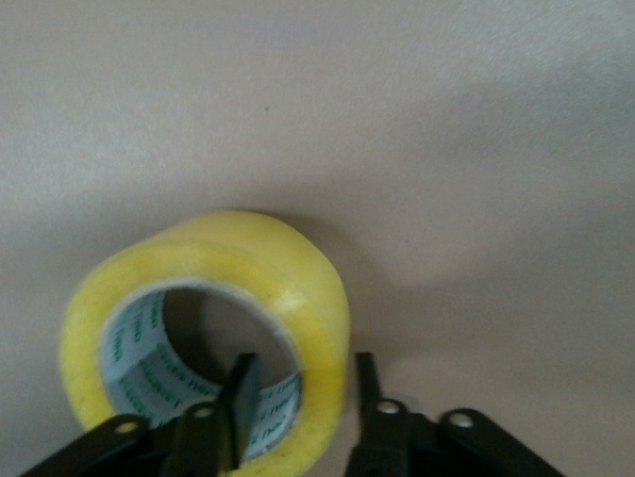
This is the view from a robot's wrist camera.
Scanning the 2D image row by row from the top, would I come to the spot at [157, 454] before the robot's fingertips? no
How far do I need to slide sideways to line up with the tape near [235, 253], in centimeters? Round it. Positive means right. -2
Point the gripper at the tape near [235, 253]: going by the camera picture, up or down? up
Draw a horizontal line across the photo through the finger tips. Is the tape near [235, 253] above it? yes
